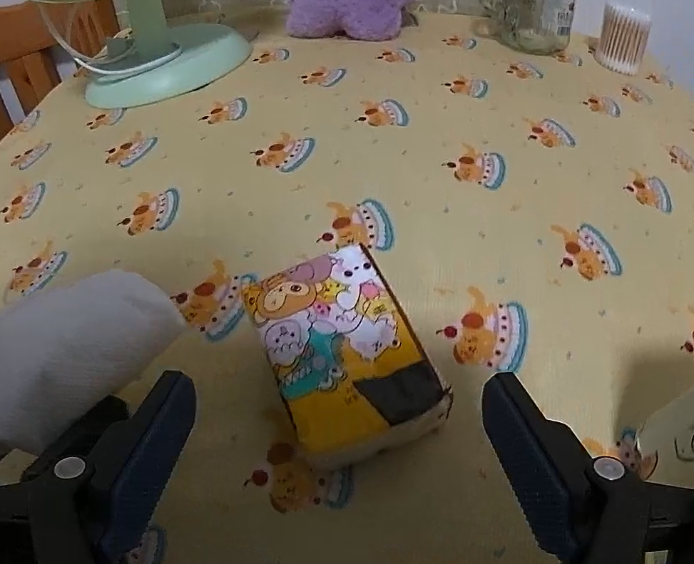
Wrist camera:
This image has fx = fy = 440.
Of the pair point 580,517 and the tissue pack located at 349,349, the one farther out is the tissue pack located at 349,349.
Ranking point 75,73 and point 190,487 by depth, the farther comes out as point 75,73.
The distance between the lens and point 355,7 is 36.3 centimeters.
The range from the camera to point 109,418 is 12.3 centimeters.
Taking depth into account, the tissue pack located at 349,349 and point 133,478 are 8.2 centimeters apart.
